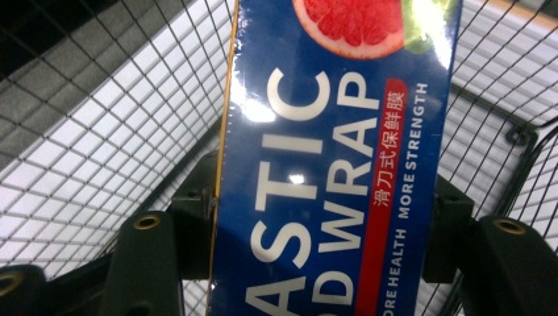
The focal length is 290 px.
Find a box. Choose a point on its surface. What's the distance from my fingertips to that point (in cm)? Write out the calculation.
Where the fingertips would meet: at (301, 174), depth ≈ 11.2 cm
Box: at (340, 71), depth ≈ 5.7 cm
Ahead = object depth - fingertip depth = 5.7 - 11.2 = -5.5 cm
Right of the fingertips ≈ 0.4 cm
Down from the fingertips ≈ -2.4 cm
Straight-line distance = √(ahead² + right² + down²) = √((-5.5)² + 0.4² + (-2.4)²) = 6.0 cm
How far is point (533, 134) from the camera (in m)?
0.211
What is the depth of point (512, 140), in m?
0.211
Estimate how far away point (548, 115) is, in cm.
21.6
